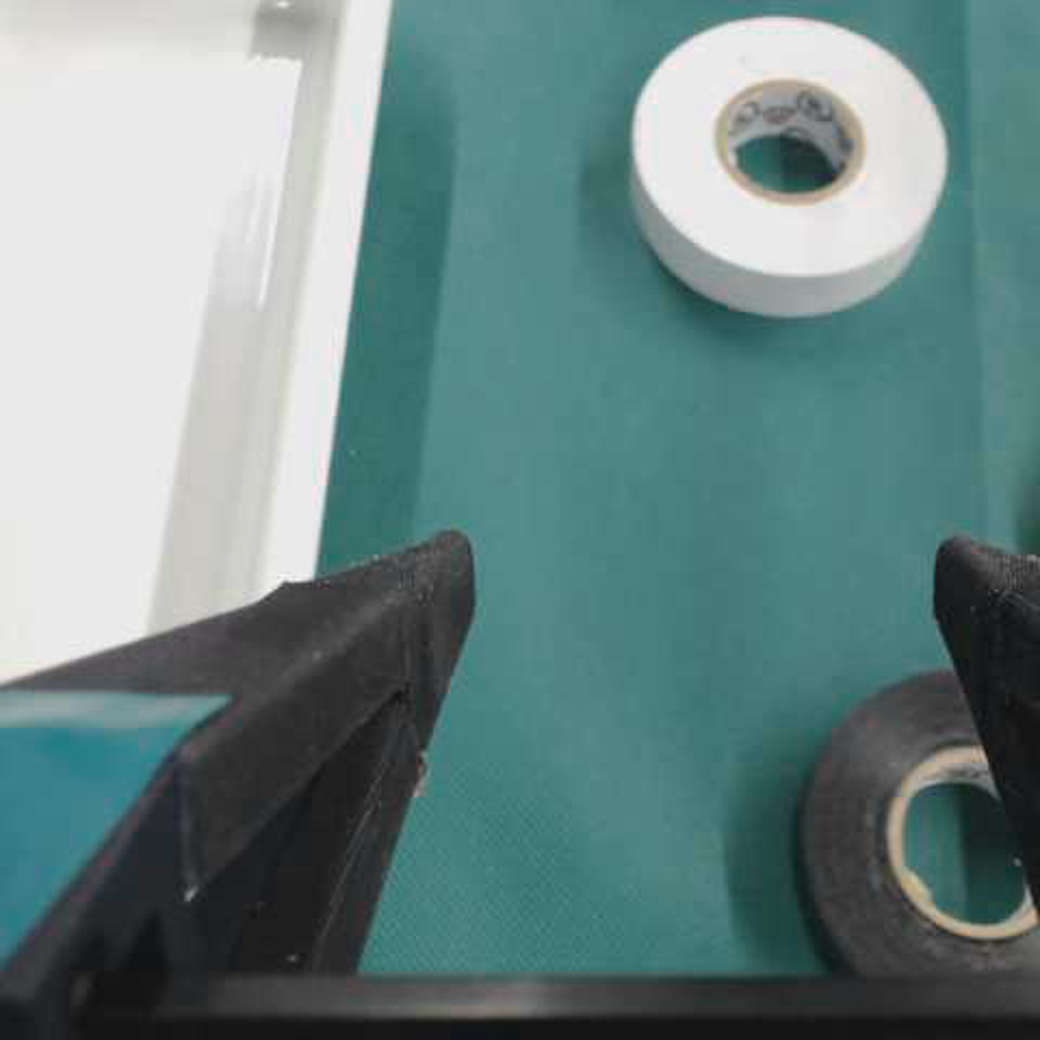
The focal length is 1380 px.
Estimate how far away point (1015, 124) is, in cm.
35.8
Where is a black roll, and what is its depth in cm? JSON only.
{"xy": [874, 926], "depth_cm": 26.0}
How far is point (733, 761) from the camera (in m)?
0.288
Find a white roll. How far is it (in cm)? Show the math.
Location: (783, 254)
Endpoints: (633, 166), (945, 166)
Span in pixels = 945 - 633 = 312 px
Real span ≈ 7.4 cm
Distance = focal length * real span / span in pixels = 1380 * 7.4 / 312 = 32.7 cm
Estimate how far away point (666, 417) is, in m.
0.318
